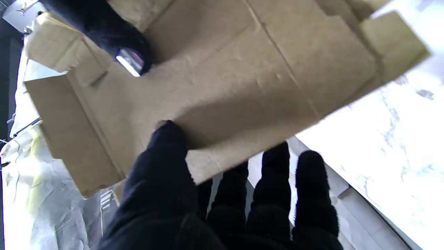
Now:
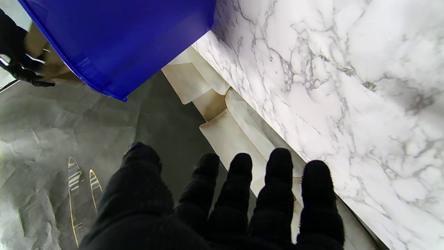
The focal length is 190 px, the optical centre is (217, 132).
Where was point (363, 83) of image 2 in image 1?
[417, 91]
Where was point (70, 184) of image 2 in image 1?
[102, 202]
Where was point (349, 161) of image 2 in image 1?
[400, 178]
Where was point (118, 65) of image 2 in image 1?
hidden
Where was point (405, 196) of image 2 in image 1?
out of view
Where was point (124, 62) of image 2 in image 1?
hidden
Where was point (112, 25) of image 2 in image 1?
hidden
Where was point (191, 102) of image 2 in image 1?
hidden
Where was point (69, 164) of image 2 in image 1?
hidden
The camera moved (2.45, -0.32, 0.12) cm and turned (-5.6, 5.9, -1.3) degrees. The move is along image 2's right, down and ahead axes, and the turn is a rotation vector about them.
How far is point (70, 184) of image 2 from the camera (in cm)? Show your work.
Match in image 1: (102, 202)
Lens distortion: small
With the camera's turn undone = (102, 202) rotated by (5.6, -5.9, 1.3) degrees = (76, 183)
Disparity in x = 76 − 70 = 6 px, too small to triangulate
Estimated depth ≈ 73.0 cm
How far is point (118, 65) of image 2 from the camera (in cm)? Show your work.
Match in image 1: hidden, so can't triangulate
Estimated depth ≈ 28.7 cm
